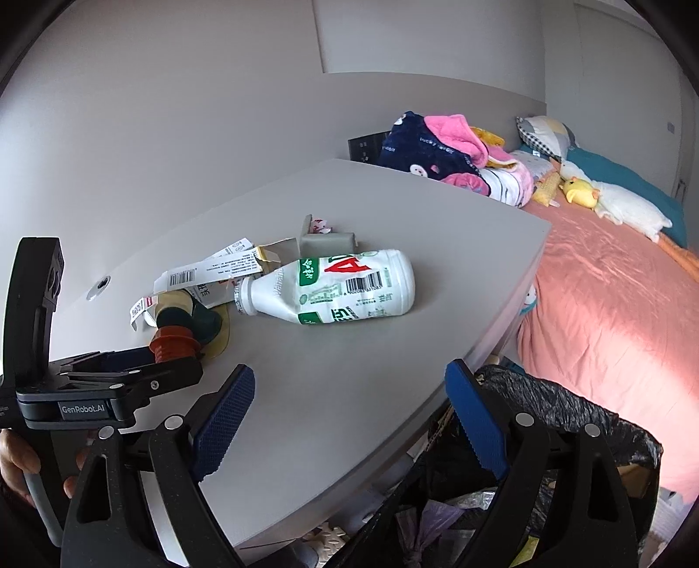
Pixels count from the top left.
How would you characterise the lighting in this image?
The room is evenly lit overall, with a brighter patch of light falling on the bedding.
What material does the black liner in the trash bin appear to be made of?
Thin plastic
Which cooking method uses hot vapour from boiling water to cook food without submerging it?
Steaming
Can you measure the black bag at (568, 406) to the point at (339, 363) (cm)? Format: JSON
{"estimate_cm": 26.5}
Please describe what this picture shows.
A gripper is positioned over a grey table holding a white bottle with green and red markings and some crumpled packaging, with a lined trash bin below and a bed with pink-orange bedding in the background.
Depth to the black bag at (568, 406), please. Measure in cm. Format: JSON
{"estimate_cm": 20.6}
ok so the point at (246, 128) and the grey wall at (175, 131), which one is further away from the camera in this shot
Format: JSON
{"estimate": "point at (246, 128)"}
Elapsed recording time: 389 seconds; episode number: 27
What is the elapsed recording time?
389 seconds
